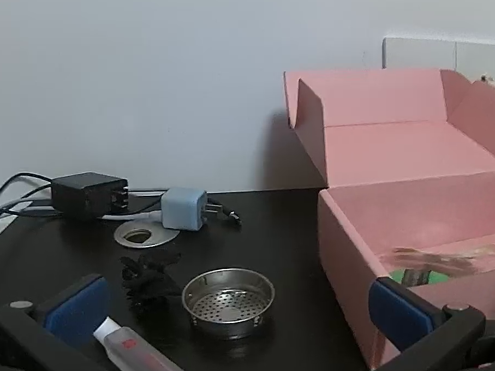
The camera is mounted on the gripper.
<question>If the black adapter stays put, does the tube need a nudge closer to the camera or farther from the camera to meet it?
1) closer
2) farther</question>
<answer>2) farther</answer>
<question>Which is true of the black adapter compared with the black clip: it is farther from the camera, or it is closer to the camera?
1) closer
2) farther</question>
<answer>2) farther</answer>
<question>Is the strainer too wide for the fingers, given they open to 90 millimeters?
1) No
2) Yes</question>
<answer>1) No</answer>
